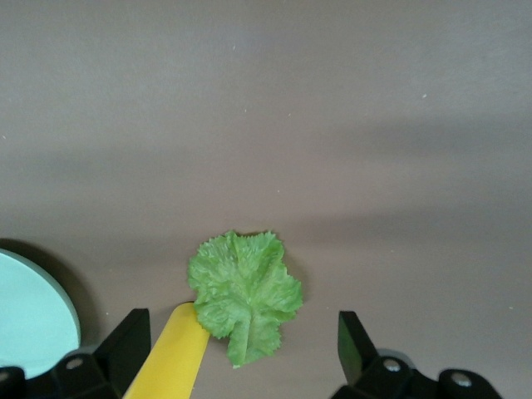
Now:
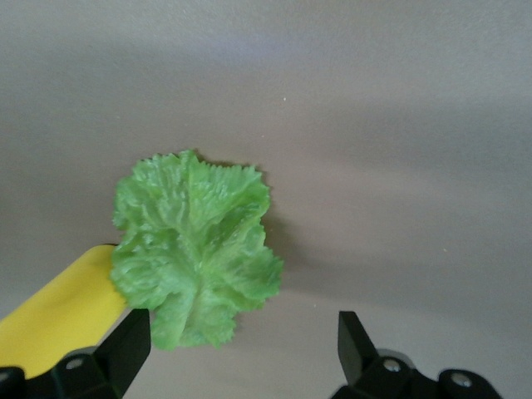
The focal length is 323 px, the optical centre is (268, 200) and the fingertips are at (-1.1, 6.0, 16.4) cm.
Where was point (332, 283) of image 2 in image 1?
[335, 290]
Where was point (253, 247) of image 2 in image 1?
[281, 277]
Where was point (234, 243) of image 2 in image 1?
[269, 279]
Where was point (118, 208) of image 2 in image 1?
[192, 276]
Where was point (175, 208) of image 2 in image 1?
[229, 266]
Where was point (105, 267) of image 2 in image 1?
[192, 315]
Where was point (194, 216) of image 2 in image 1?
[243, 268]
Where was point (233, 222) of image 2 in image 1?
[264, 267]
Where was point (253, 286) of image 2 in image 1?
[287, 302]
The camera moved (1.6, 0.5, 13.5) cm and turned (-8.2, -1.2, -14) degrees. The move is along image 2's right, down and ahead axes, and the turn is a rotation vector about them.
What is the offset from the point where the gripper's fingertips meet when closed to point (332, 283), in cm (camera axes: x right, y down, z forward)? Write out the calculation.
Same point in image 1: (335, 290)
Lens distortion: small
Without the rotation = (335, 290) rotated by (8.2, 1.2, 14) degrees = (322, 256)
Parallax in y = 256 - 283 = -27 px
Pixels from centre = 256 - 200 = 56 px
Depth = (focal length * move down - pixels from centre * move ahead) / parallax = (323 * 0.5 - 56 * 13.5) / (-27) = (161.5 - 756) / (-27) = -594.5 / (-27) = 22.0 cm
Right of the camera = (x - centre x) * depth / focal length = (332 - 268) * 22.0 / 323 = 4.4 cm
Down from the camera = (y - centre y) * depth / focal length = (283 - 200) * 22.0 / 323 = 5.7 cm
Offset = (right, down, depth) - fingertips = (4.4, 5.7, 22.0) - (-1.1, 6.0, 16.4) = (5.5, -0.3, 5.6) cm
Would closing now pinch that exact spot? no
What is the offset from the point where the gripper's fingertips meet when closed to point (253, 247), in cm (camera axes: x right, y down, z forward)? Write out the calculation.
Same point in image 1: (281, 277)
Lens distortion: small, but the shift is too small to rely on once the turn is undone
Depth ≈ 19.0 cm
Right of the camera = (x - centre x) * depth / focal length = (253 - 268) * 19.0 / 323 = -0.9 cm
Down from the camera = (y - centre y) * depth / focal length = (247 - 200) * 19.0 / 323 = 2.8 cm
Offset = (right, down, depth) - fingertips = (-0.9, 2.8, 19.0) - (-1.1, 6.0, 16.4) = (0.2, -3.2, 2.6) cm
Would closing now pinch that exact spot? no
